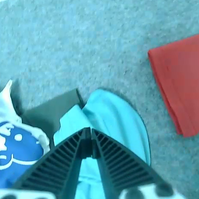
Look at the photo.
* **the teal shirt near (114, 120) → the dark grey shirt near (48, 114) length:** 10.5 centimetres.
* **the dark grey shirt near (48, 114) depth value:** 30.6 centimetres.
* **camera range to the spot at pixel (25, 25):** 33.7 centimetres.
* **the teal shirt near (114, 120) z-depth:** 27.9 centimetres.
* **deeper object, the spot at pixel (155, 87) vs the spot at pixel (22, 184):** The spot at pixel (155, 87).
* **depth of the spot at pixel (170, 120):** 29.0 centimetres.
